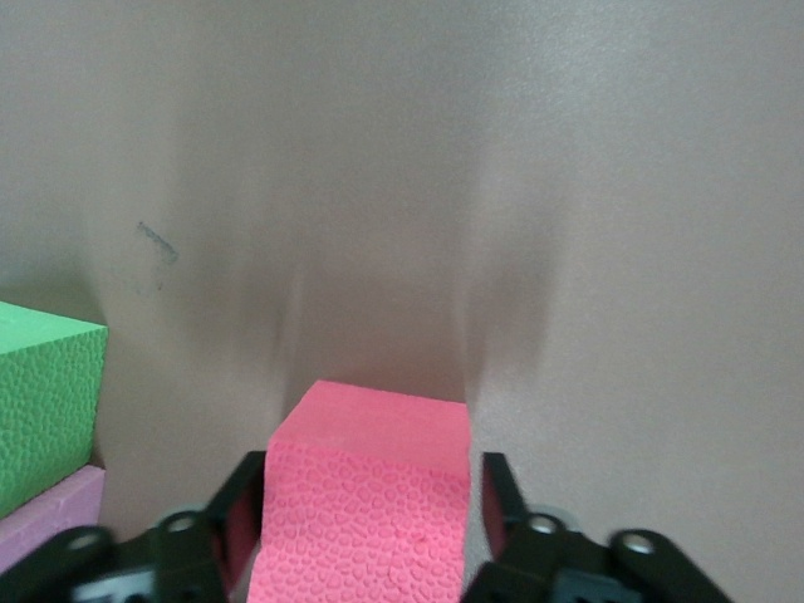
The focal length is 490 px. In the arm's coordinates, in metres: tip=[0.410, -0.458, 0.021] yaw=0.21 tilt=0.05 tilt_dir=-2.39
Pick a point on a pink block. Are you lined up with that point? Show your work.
Pink block: at (367, 467)
Going straight down, the gripper lands at: (375, 491)
Gap right in the image ≈ 0.002 m
Gap up in the image ≈ 0.024 m
Image right, in the arm's axes = (cos(yaw), sin(yaw)) = (cos(0.21), sin(0.21)) = (0.978, 0.208)
Image up, in the arm's axes = (-sin(yaw), cos(yaw)) = (-0.208, 0.978)
Move = gap right · image right + gap up · image up = 0.002 · (0.978, 0.208) + 0.024 · (-0.208, 0.978) = (-0.003, 0.024) m
Goal = tip + move = (0.410, -0.458) + (-0.003, 0.024) = (0.407, -0.434) m
Distance to move = √((-0.003)² + 0.024²) = 0.024 m
Lined up (within 0.02 m)? 0.024 ≥ 0.02, so no
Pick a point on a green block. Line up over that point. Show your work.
Green block: at (52, 354)
Going straight down, the gripper lands at: (375, 491)
Gap right in the image ≈ -0.112 m
Gap up in the image ≈ 0.047 m
Image right, in the arm's axes = (cos(yaw), sin(yaw)) = (cos(0.21), sin(0.21)) = (0.978, 0.208)
Image up, in the arm's axes = (-sin(yaw), cos(yaw)) = (-0.208, 0.978)
Move = gap right · image right + gap up · image up = -0.112 · (0.978, 0.208) + 0.047 · (-0.208, 0.978) = (-0.119, 0.023) m
Goal = tip + move = (0.410, -0.458) + (-0.119, 0.023) = (0.291, -0.435) m
Distance to move = √((-0.119)² + 0.023²) = 0.121 m
Lined up before moving (within 0.02 m)? 0.121 ≥ 0.02, so no
